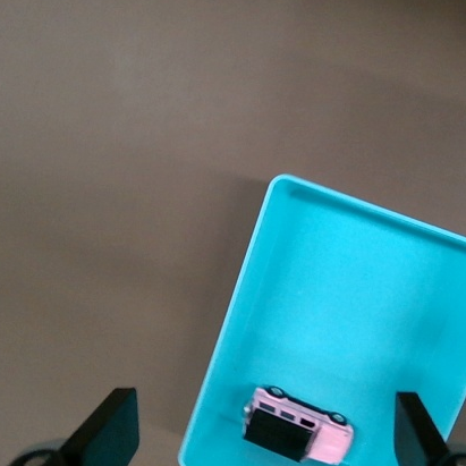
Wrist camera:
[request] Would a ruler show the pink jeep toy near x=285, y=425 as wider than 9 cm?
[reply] No.
